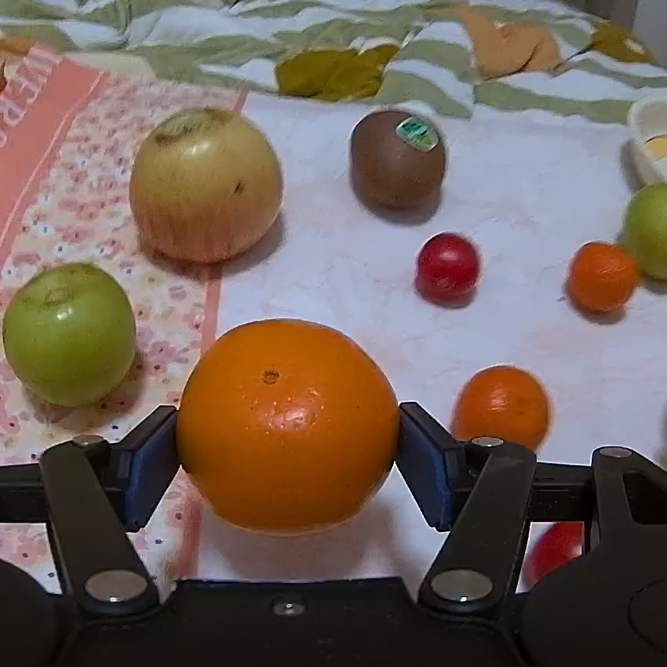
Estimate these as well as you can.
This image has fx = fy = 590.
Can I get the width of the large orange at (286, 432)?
5 cm
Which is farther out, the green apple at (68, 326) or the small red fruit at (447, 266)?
the small red fruit
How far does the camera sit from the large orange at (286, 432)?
12 cm
